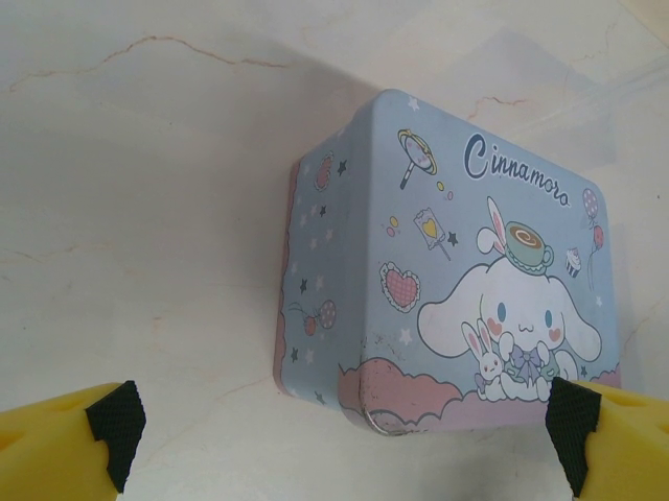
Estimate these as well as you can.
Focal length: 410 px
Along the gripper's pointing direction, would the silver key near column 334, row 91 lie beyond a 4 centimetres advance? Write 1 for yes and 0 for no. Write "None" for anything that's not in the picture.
None
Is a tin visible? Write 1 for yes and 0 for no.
1
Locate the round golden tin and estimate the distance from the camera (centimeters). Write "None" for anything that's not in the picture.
None
